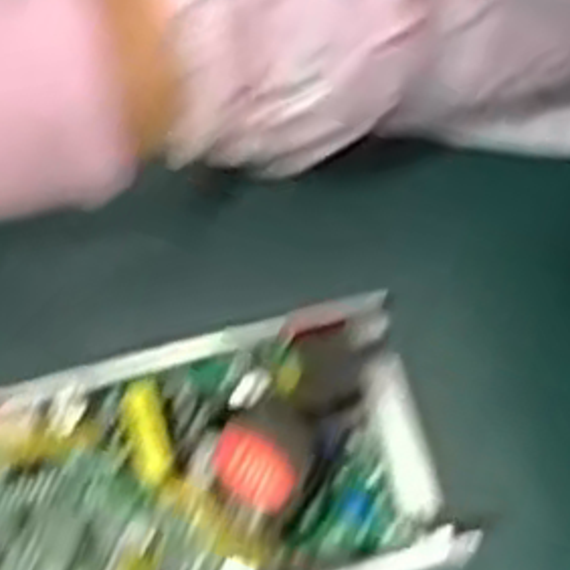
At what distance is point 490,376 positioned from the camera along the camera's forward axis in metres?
0.412

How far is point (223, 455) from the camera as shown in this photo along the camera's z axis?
0.308 metres

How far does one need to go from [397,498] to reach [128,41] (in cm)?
13.8

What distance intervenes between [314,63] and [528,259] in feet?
0.421

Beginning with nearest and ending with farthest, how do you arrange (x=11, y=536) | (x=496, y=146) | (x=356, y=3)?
(x=356, y=3) < (x=11, y=536) < (x=496, y=146)

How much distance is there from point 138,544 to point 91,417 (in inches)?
1.42

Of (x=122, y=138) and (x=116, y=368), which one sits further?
(x=116, y=368)

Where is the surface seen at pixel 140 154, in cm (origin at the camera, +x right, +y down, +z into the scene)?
(-3.3, -3.0, 30.8)

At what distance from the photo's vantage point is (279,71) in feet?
0.985

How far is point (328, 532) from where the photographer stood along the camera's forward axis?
343mm

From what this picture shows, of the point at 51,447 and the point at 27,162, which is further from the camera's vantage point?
the point at 51,447

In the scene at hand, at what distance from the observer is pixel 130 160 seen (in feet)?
1.005

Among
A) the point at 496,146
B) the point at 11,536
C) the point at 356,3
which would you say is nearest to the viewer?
the point at 356,3

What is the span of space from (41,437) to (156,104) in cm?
9.9

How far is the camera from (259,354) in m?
0.358

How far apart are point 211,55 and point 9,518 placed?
13.2cm

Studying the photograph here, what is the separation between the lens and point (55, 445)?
1.147 feet

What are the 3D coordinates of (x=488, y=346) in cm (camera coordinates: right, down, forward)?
(6.1, 1.8, 41.0)

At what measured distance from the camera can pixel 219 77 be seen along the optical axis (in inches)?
11.84

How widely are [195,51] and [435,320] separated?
14.2 centimetres

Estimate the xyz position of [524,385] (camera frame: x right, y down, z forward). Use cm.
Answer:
(7.2, 3.0, 41.2)

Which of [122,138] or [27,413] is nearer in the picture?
[122,138]

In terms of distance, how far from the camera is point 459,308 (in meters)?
0.408
